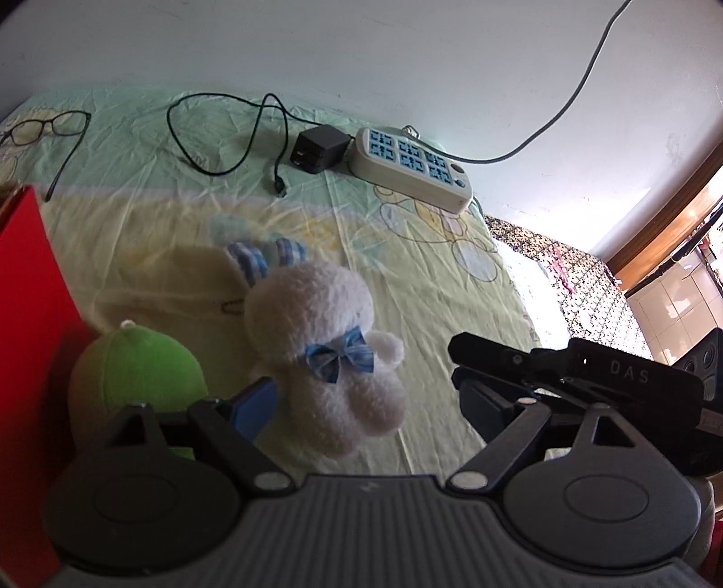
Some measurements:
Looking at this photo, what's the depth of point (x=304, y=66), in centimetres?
approx. 40.6 centimetres

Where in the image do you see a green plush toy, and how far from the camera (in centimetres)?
(x=136, y=367), 11.2 centimetres

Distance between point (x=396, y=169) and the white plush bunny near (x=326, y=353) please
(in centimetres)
approx. 27.4 centimetres

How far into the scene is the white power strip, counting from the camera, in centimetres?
approx. 38.9 centimetres

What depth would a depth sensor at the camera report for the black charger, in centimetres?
approx. 33.5 centimetres

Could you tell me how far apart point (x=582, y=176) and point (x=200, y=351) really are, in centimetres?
approx. 88.0 centimetres

